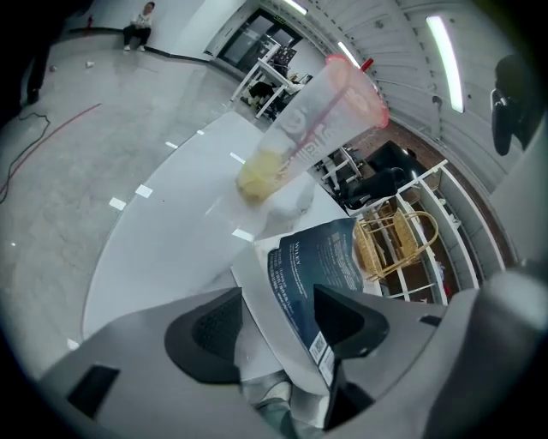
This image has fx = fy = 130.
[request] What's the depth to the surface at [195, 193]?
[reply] 13.1 centimetres
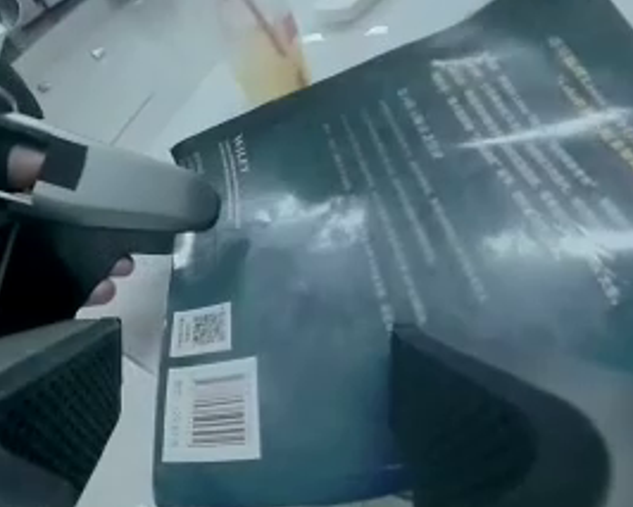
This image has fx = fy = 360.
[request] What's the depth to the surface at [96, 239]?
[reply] 15.6 centimetres
